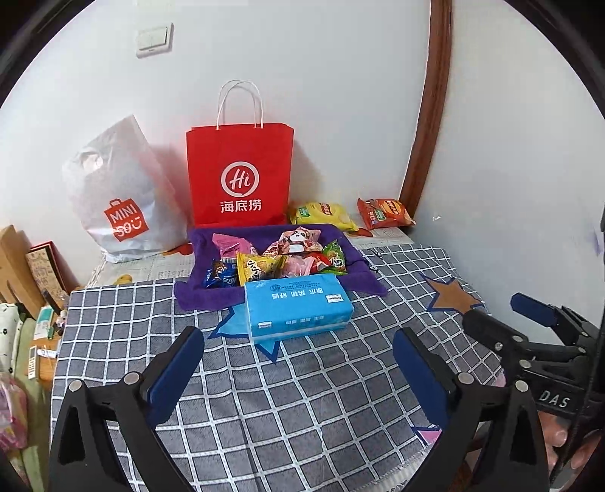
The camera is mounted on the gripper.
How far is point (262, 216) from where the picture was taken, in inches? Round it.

22 inches

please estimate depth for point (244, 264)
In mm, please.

403 millimeters

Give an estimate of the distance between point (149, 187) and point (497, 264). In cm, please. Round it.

86 centimeters

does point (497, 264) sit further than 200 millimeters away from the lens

yep

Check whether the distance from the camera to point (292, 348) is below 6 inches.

nope

